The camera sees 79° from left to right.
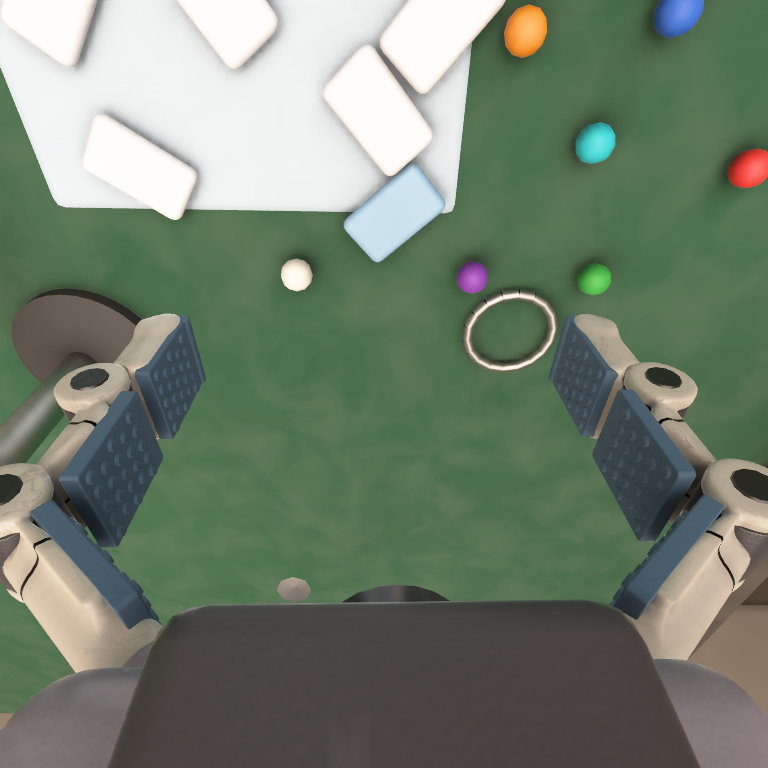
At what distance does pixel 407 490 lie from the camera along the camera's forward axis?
39.5 centimetres

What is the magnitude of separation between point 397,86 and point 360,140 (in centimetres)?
2.8

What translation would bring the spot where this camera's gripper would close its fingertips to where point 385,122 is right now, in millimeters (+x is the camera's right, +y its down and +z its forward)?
(2, -110, 78)

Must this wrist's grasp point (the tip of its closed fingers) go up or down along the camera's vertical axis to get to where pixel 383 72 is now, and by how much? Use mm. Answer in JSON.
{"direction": "up", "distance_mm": 126}

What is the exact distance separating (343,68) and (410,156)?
47 mm

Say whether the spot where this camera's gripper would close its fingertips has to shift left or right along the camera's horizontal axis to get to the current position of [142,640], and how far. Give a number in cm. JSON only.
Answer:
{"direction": "left", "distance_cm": 3.4}

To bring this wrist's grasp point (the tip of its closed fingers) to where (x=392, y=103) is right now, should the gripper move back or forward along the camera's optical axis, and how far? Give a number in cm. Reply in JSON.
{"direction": "forward", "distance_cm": 7.3}

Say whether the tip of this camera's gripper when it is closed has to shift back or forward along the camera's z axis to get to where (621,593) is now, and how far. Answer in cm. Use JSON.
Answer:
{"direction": "back", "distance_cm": 6.9}

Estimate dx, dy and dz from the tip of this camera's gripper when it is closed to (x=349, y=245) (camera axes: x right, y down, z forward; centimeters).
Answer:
(-1.8, -6.7, 12.5)

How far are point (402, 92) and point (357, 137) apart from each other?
0.028 m

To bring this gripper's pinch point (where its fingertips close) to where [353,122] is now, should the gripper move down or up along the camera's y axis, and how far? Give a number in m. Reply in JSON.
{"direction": "up", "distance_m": 0.110}

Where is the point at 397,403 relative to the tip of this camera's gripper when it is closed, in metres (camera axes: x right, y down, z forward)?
(0.011, 0.025, 0.197)

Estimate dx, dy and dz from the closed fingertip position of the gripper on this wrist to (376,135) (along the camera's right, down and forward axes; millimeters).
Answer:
(-2, -106, 81)

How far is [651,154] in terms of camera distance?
0.236m

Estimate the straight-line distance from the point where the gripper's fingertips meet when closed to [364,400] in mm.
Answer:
197

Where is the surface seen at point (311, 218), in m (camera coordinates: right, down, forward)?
(-0.040, -0.090, 0.255)

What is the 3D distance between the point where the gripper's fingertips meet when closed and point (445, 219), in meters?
0.145

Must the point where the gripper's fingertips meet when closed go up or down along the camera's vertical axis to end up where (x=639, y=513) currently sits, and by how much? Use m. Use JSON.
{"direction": "down", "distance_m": 0.038}

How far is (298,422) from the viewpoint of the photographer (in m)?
0.347

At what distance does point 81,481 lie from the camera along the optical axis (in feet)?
0.280
